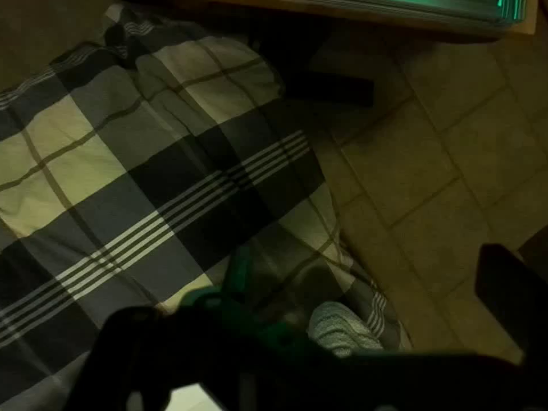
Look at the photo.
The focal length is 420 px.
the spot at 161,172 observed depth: 53.4 cm.
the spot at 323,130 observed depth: 128.7 cm.
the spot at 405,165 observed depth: 134.0 cm.
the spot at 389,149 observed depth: 132.7 cm.
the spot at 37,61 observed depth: 117.0 cm.
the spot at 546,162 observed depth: 141.6 cm.
